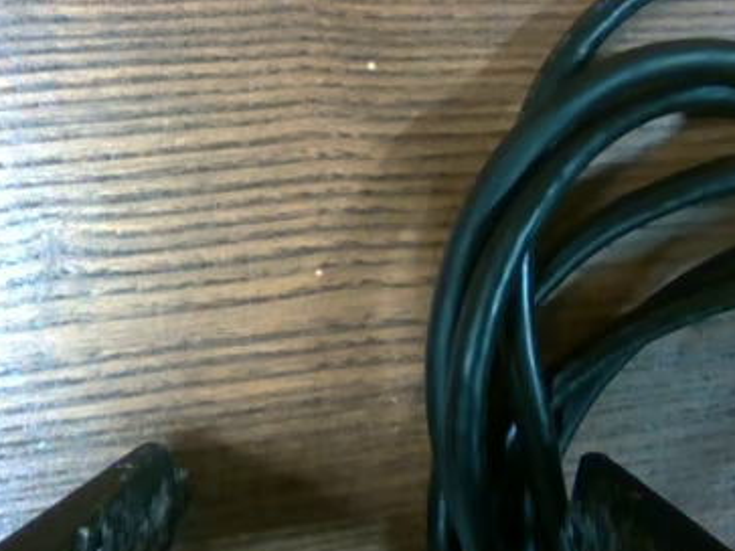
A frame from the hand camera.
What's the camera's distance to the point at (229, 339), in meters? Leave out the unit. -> 0.100
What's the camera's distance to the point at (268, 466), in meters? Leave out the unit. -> 0.103
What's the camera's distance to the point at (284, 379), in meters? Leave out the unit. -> 0.102
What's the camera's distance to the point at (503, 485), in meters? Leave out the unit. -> 0.100
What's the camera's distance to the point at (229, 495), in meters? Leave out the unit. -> 0.102
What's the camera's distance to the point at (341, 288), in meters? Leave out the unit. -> 0.102
